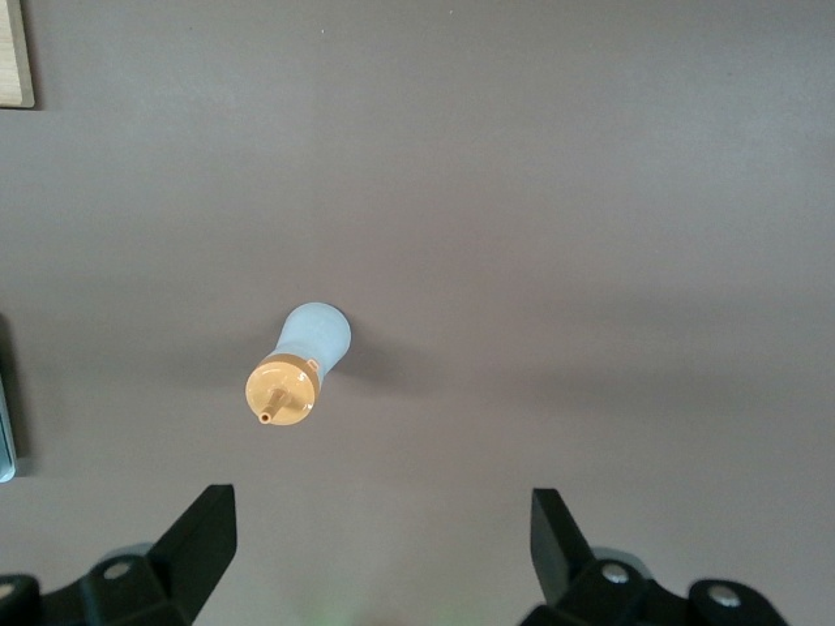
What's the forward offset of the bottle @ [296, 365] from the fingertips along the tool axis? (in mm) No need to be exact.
217 mm
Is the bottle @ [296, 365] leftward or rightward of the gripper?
Left
